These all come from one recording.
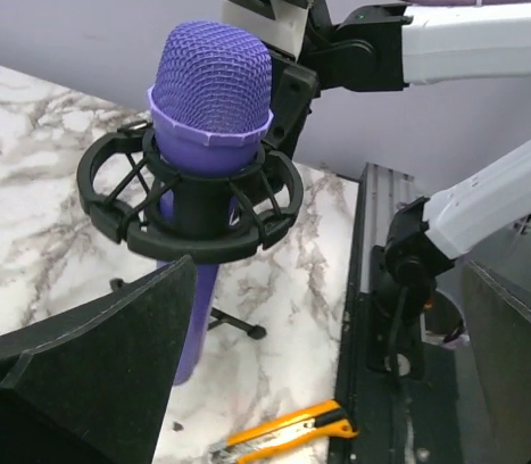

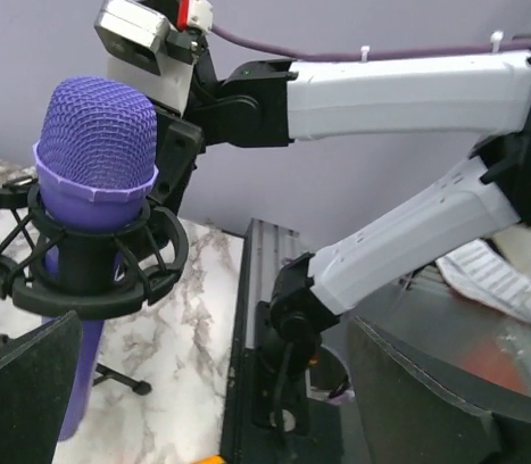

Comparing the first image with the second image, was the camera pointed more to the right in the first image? no
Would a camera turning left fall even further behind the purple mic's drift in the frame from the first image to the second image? no
